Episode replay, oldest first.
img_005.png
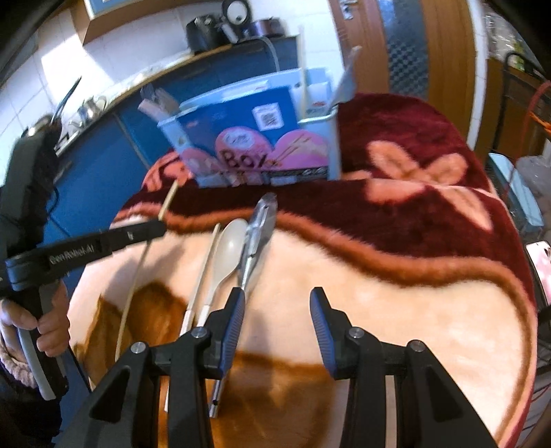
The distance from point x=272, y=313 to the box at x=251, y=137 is 150mm.
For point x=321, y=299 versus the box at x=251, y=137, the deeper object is the box at x=251, y=137.
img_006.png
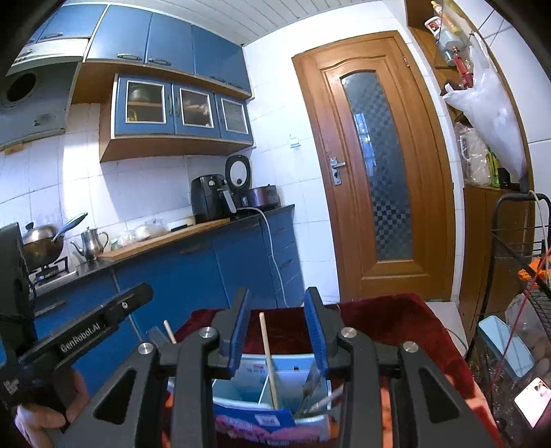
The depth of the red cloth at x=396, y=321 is 336mm.
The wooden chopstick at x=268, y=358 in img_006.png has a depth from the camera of 196mm.
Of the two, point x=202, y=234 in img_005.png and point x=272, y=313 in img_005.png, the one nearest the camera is point x=272, y=313 in img_005.png.
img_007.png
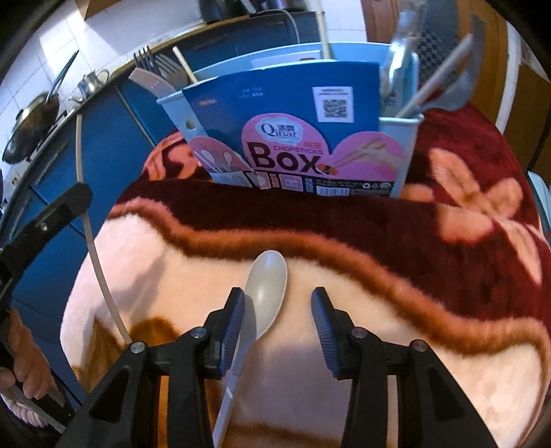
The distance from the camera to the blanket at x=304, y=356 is 107mm.
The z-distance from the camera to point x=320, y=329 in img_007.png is 95mm.
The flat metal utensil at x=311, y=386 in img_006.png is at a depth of 180mm.
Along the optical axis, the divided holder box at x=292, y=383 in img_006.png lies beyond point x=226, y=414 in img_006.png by 49mm.
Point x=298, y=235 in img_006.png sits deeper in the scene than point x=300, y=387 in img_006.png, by 1385mm.
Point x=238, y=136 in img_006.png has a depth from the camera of 1390mm.
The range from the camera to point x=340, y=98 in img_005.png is 132mm.
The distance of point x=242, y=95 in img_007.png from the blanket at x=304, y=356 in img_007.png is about 154mm.
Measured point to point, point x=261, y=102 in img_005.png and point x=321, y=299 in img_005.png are 152mm apart.
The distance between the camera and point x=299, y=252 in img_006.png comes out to 1618mm.
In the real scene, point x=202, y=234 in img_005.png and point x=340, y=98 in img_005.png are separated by 178mm, point to point.
